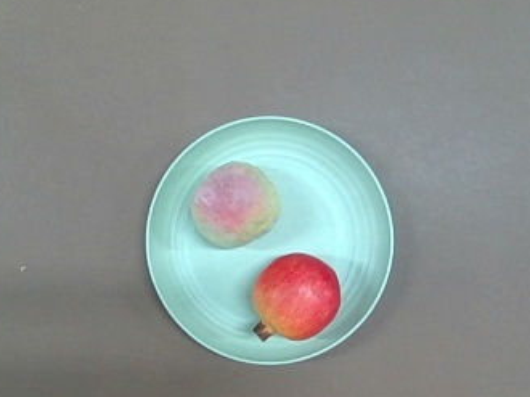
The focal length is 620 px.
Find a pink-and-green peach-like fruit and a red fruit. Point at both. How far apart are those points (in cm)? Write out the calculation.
Pink-and-green peach-like fruit: at (236, 204), depth ~ 52.0 cm
Red fruit: at (296, 293), depth ~ 52.4 cm
Gap in the image plane ~ 8.9 cm
Depth gap = 52.4 - 52.0 = 0.4 cm
Straight-line distance = sqrt(gap in the image plane**2 + depth gap**2) = sqrt(8.9**2 + 0.4**2) = 8.9 cm
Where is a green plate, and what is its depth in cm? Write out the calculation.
Position in the image: (336, 216)
Edge pixels: (146, 241), (392, 241)
Size in the image = 392 - 146 = 246 px
True size ~ 22.7 cm
Depth = focal length * true size / size in the image = 620 * 22.7 / 246 = 57.2 cm
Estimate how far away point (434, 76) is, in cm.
57.2
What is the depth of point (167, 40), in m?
0.570
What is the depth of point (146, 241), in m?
0.563
